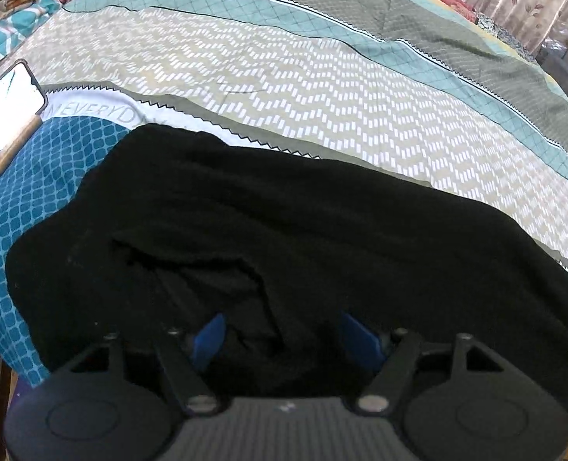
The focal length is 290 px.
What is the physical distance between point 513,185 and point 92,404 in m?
0.485

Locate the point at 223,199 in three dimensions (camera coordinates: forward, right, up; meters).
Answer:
(0.182, -0.039, 0.020)

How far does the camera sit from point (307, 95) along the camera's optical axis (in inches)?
12.34

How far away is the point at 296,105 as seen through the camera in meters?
0.300

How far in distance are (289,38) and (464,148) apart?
30.5 centimetres

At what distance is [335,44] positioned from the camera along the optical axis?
39.4 centimetres

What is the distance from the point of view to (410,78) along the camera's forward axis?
0.407 metres

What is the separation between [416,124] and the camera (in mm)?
335

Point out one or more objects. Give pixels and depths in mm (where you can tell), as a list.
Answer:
- patterned bedspread (319, 92): 321 mm
- teal pillow (11, 26)

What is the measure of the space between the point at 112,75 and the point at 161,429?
349mm

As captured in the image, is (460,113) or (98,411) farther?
(460,113)

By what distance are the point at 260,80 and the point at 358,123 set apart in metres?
0.123

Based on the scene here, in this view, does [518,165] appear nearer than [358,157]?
No

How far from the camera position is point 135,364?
0.077 metres

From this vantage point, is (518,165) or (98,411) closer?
(98,411)

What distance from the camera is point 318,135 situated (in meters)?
0.283

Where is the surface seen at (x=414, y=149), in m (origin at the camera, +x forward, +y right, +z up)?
(0.308, 0.152, 0.098)

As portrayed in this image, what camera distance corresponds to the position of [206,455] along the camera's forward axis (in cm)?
4.0
